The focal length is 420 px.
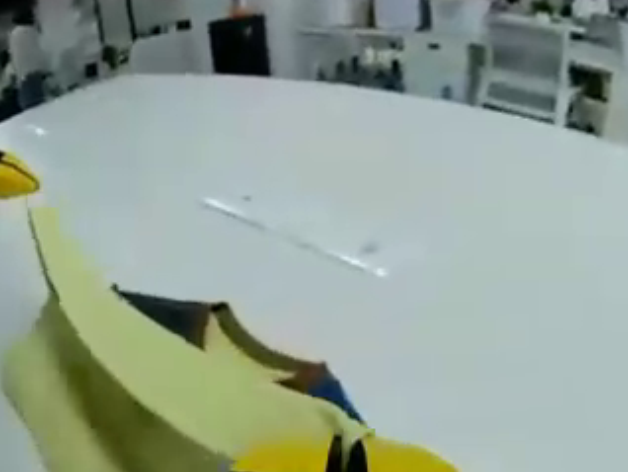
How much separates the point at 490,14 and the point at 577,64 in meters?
0.503

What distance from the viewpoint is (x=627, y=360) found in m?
0.253

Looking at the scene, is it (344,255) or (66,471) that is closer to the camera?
(66,471)

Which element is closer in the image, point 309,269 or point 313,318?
point 313,318

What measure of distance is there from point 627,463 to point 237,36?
281.6 cm

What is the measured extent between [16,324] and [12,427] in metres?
0.146

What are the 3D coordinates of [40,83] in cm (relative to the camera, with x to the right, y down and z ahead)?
(-346.2, -190.3, 421.9)

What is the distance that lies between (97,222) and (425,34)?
205.7cm

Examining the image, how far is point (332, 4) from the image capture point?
2.474 metres

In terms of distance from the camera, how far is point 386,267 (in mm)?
411

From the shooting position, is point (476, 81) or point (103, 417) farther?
point (476, 81)

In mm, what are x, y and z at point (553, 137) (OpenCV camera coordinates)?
(450, -188, 684)

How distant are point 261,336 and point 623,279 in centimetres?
35.8

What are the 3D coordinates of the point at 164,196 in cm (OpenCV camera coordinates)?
(-21.9, -5.8, 58.9)

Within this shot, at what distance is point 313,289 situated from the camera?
395mm

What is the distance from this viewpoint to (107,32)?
4.498 meters

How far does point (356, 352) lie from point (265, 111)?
69.4 centimetres

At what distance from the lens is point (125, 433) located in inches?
9.89

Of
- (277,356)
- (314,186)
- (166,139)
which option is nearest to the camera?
(277,356)

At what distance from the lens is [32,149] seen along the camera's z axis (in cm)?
93.6

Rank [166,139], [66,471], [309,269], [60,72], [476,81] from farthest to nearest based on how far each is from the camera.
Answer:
[60,72] → [476,81] → [166,139] → [309,269] → [66,471]

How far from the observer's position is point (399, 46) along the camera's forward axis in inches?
85.87

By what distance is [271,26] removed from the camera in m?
2.714
